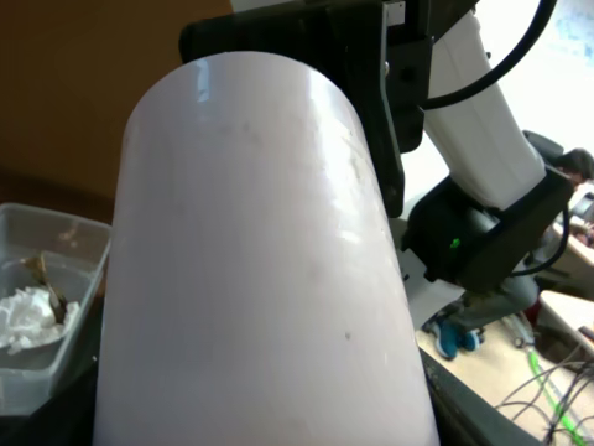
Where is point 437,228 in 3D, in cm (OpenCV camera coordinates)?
(13.5, 0.5, 40.0)

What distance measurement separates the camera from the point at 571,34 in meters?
2.63

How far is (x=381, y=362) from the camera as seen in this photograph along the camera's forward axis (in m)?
0.07

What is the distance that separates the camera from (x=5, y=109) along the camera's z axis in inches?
32.98

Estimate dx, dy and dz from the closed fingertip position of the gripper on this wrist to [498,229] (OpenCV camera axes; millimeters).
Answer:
(186, -28, 275)

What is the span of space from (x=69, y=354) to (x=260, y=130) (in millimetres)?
545

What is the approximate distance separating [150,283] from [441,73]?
260 millimetres

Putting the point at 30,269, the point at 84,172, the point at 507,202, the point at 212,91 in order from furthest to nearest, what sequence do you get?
the point at 84,172 → the point at 30,269 → the point at 507,202 → the point at 212,91

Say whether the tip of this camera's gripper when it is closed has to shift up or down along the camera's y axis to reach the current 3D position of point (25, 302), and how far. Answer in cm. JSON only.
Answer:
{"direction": "down", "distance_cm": 7.7}

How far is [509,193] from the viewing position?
0.36 meters

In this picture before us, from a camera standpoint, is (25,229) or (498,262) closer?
(498,262)

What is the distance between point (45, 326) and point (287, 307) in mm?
594

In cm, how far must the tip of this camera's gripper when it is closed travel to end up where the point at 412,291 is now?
34.4

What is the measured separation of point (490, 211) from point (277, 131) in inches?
13.89

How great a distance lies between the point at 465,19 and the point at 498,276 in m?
0.24

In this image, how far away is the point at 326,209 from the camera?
7.7cm

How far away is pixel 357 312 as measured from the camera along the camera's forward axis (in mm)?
70

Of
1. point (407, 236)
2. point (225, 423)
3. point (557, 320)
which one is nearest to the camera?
point (225, 423)

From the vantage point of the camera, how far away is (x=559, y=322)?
4.542 feet

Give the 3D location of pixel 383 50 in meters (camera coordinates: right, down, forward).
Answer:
(0.027, -0.055, 0.130)

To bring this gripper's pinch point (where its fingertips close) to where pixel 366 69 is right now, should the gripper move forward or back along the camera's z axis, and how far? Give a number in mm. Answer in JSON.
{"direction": "forward", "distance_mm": 32}

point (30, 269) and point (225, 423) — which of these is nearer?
point (225, 423)

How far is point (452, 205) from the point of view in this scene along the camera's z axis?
40.1cm

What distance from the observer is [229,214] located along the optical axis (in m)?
0.07

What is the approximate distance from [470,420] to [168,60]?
880 mm

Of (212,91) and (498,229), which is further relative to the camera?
(498,229)

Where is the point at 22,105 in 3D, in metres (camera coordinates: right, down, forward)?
(-0.605, -0.259, 0.837)
